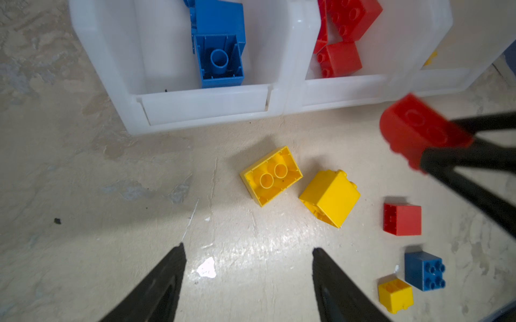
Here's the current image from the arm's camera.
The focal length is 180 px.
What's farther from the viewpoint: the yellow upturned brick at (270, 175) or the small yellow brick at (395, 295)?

The small yellow brick.

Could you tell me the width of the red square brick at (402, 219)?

About 4.2 cm.

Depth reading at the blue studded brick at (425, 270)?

About 20.3 cm.

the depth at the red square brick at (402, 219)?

About 20.5 cm.

